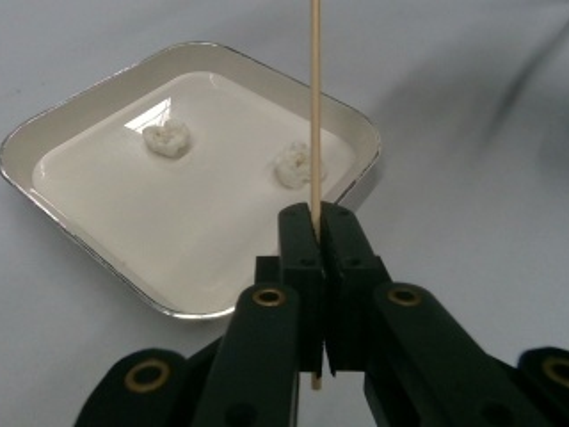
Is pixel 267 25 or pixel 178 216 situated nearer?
pixel 178 216

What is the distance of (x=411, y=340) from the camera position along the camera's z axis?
59 mm

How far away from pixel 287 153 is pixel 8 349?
0.147 metres

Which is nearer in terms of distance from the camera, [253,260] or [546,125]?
[253,260]

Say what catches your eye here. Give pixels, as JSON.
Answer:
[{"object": "thin wooden skewer", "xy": [317, 107]}]

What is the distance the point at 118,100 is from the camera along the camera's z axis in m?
0.223

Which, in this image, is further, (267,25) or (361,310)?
(267,25)

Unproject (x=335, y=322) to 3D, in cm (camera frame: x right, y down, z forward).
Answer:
(1.0, 2.2, 7.7)

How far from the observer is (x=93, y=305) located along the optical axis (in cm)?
15.6

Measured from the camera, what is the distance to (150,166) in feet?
0.664

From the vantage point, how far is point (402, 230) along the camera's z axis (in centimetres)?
19.4

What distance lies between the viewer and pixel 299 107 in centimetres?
23.5

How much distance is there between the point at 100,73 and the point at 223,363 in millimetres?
253

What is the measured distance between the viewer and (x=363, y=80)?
0.272 meters

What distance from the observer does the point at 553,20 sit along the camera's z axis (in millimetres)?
356

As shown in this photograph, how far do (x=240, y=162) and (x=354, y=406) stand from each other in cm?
12.9

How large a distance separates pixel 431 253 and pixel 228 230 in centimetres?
9.8

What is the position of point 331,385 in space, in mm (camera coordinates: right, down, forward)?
(18, 65, 146)
